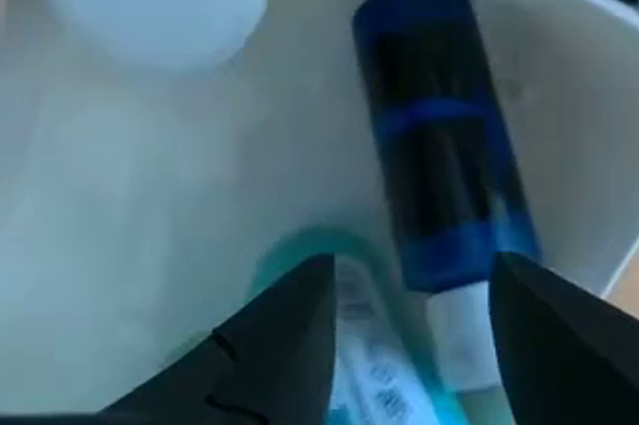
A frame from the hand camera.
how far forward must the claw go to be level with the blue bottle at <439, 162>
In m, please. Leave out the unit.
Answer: 0.045
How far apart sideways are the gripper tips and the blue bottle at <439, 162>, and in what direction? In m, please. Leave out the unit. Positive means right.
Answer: 0.006
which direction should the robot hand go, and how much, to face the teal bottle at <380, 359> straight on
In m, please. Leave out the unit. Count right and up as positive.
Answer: [-0.008, -0.033]
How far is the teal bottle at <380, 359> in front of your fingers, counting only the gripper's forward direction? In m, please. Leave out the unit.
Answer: 0.024
